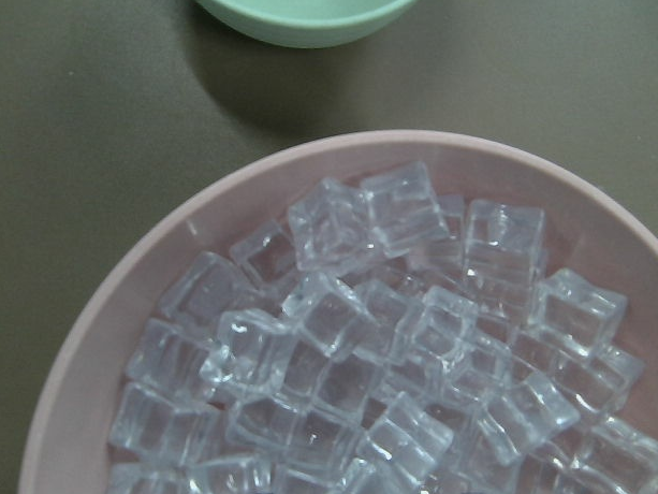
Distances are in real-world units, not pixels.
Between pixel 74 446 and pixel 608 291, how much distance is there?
0.565 feet

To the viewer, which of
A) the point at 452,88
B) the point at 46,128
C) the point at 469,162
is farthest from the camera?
the point at 452,88

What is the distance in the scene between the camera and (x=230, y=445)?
0.542 ft

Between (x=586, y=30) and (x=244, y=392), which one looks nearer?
(x=244, y=392)

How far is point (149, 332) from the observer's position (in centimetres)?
15.2

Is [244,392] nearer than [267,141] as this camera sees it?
Yes

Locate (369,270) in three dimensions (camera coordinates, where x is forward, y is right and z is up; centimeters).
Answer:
(17.5, 1.4, -0.8)

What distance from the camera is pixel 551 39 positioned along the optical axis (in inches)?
10.09

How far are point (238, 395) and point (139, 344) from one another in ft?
0.12

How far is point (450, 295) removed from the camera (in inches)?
7.15

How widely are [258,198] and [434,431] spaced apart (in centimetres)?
10.3

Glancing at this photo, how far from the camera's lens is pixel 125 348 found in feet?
0.47

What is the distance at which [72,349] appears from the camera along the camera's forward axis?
0.400 ft

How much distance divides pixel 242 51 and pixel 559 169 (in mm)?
158

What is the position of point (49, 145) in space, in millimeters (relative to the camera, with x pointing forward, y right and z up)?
(223, -126, 46)

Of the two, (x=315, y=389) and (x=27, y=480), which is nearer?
(x=27, y=480)

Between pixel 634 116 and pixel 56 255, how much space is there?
291 mm

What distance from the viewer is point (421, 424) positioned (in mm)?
176

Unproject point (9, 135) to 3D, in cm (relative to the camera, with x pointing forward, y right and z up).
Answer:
(22.1, -14.4, 5.0)

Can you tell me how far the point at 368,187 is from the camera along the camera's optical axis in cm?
16.0

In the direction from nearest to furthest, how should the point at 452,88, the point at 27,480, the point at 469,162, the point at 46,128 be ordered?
the point at 27,480 → the point at 469,162 → the point at 46,128 → the point at 452,88

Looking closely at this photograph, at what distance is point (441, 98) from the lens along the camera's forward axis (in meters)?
0.25
